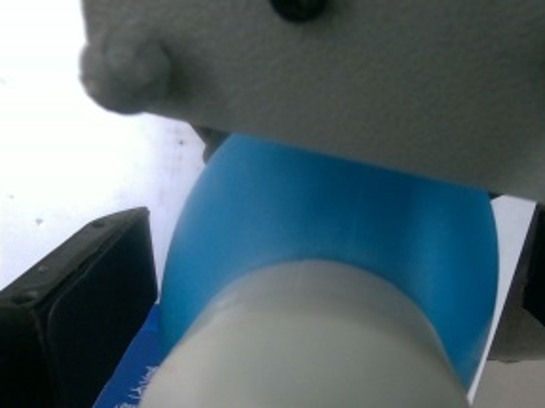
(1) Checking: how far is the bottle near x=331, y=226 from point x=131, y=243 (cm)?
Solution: about 4.6 centimetres
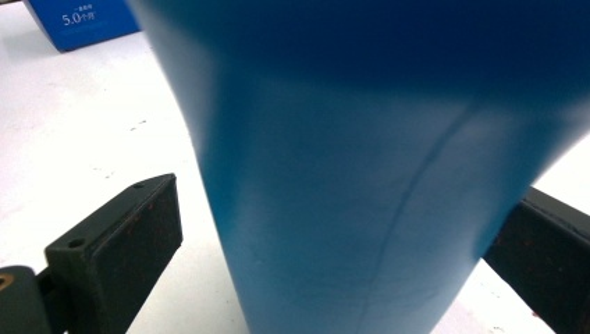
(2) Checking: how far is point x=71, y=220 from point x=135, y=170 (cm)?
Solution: about 4.9 centimetres
